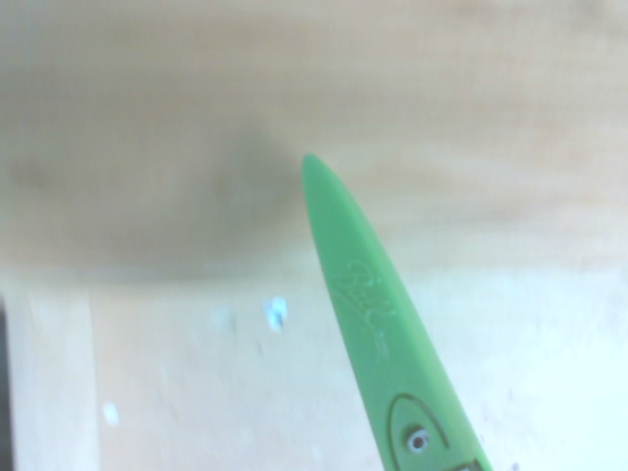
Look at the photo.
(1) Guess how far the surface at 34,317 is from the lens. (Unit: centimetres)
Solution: around 34.1 centimetres
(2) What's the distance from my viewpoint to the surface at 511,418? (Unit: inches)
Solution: around 16.9 inches
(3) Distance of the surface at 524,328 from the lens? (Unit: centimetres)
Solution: around 42.7 centimetres
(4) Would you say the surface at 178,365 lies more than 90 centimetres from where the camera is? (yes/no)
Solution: no
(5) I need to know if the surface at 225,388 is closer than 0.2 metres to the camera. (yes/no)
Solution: no
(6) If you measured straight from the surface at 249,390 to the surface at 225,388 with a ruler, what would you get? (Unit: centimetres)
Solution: around 1.5 centimetres
